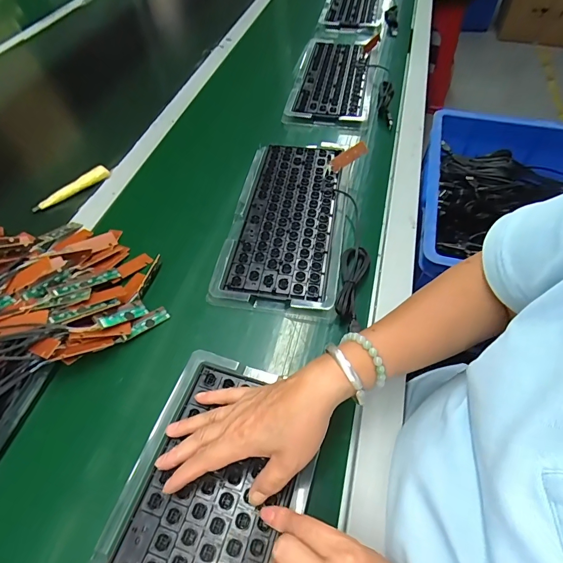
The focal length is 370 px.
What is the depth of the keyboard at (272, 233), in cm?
52.4
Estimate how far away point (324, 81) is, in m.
0.75
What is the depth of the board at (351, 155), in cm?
56.1
